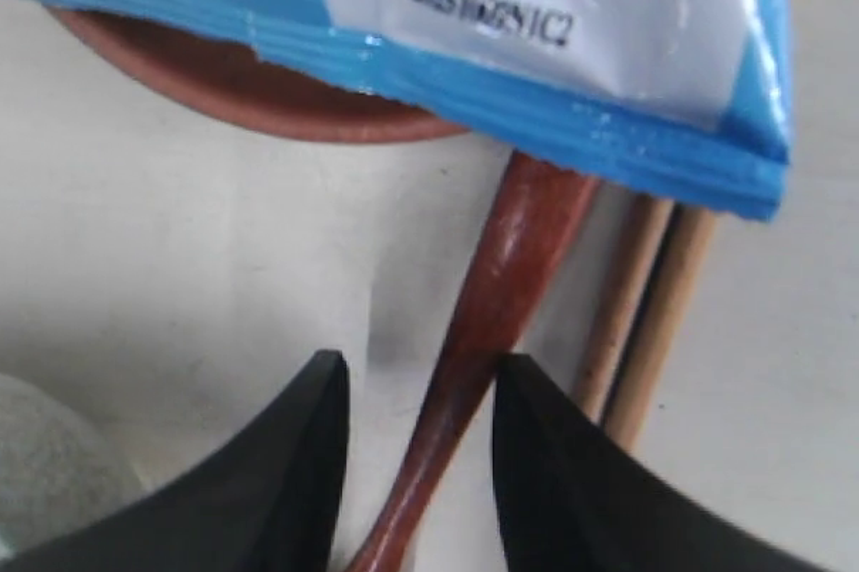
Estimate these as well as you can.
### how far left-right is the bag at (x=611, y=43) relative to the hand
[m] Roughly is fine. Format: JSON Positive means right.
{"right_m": 0.02}

